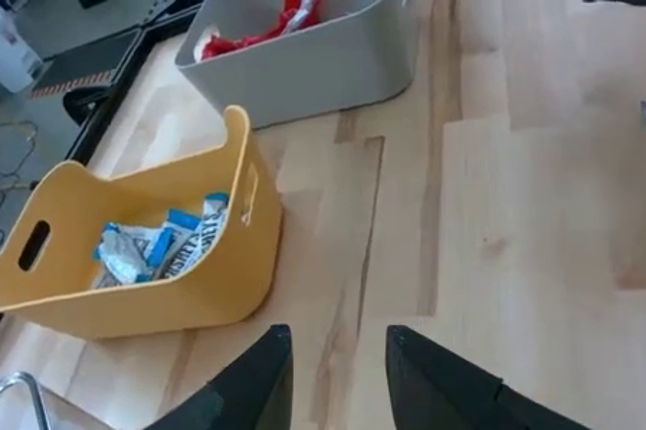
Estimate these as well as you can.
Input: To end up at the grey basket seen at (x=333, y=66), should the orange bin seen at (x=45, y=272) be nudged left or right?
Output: Right.
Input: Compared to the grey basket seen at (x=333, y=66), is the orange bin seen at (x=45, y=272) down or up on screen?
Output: Down.
